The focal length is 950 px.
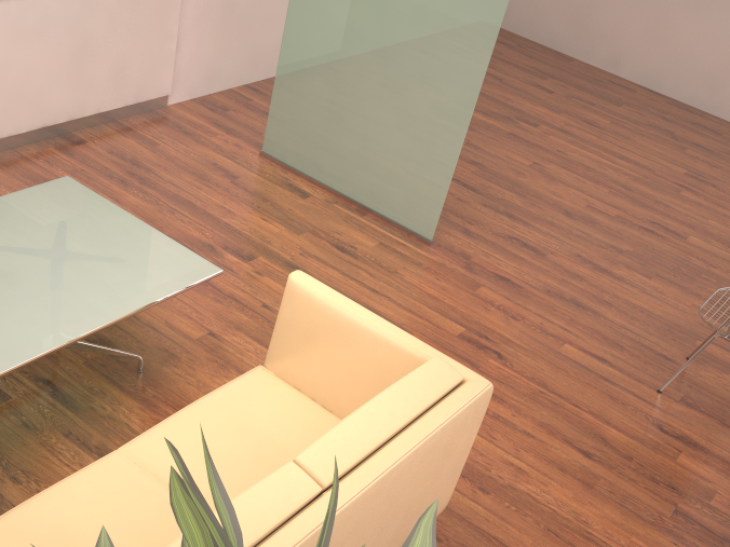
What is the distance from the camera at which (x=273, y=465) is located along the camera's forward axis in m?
3.18

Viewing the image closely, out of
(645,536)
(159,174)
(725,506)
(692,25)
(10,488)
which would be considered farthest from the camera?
(692,25)

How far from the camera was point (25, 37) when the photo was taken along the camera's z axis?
5.28m

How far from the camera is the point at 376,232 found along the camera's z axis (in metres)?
5.70

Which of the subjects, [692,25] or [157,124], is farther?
[692,25]

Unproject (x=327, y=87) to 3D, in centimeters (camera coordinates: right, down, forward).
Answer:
(-23, -108, 580)

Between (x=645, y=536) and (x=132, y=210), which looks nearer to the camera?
(x=645, y=536)

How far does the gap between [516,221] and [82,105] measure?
110 inches

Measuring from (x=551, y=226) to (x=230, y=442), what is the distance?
3629 mm

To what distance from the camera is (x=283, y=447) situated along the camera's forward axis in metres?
3.27

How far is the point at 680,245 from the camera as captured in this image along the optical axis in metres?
6.52

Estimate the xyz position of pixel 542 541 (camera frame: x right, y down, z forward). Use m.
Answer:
(0.72, 1.07, 3.78)

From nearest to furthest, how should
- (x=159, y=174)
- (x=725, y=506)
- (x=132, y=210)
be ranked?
(x=725, y=506) < (x=132, y=210) < (x=159, y=174)

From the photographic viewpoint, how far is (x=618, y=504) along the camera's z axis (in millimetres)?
4095

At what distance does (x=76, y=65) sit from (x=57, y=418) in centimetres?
269

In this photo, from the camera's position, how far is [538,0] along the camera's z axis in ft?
31.7

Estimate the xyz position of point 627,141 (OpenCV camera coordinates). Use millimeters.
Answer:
(2076, -1021, 7984)

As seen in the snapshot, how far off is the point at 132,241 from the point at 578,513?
218 centimetres

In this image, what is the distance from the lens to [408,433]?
2.89 metres

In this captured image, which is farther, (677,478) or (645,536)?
(677,478)

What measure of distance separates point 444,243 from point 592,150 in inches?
93.1

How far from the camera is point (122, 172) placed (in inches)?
221

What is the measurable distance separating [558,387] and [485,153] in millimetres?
2743
